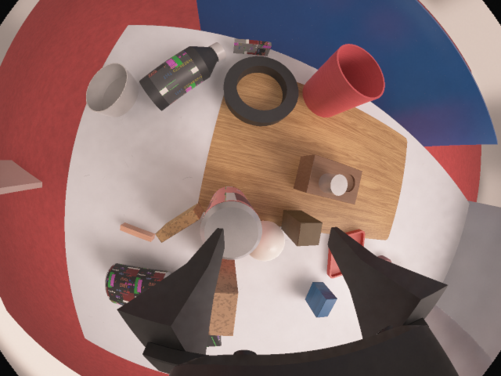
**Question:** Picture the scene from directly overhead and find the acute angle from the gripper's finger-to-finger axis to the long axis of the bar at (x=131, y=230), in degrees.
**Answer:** 17°

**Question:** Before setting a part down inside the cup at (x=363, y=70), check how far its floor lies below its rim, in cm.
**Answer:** 10.8cm

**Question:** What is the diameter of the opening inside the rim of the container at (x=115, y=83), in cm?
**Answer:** 8.1cm

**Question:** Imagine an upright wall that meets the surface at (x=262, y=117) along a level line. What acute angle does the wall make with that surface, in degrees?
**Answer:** 89°

